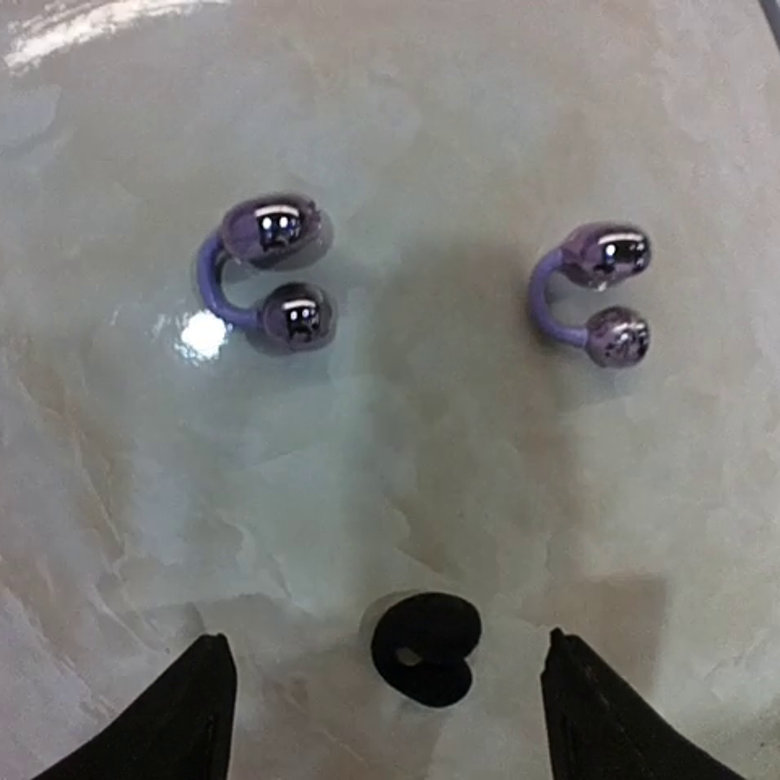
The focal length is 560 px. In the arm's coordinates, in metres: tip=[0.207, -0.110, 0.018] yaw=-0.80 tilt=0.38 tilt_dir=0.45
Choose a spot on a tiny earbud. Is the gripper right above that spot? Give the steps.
Tiny earbud: pixel (267, 231)
Going straight down, the gripper lands at: (378, 627)
Gap right in the picture ≈ -0.020 m
Gap up in the picture ≈ 0.078 m
Picture right, in the arm's axes = (cos(yaw), sin(yaw)) = (cos(-0.80), sin(-0.80)) = (0.697, -0.717)
Picture up, in the arm's axes = (-sin(yaw), cos(yaw)) = (0.717, 0.697)
Move = gap right × picture right + gap up × picture up = -0.020 × (0.697, -0.717) + 0.078 × (0.717, 0.697) = (0.042, 0.069) m
Target = tip + move = (0.207, -0.110) + (0.042, 0.069) = (0.249, -0.041) m
Distance to move = √(0.042² + 0.069²) = 0.081 m
Lined up (within 0.02 m)? 0.081 ≥ 0.02, so no
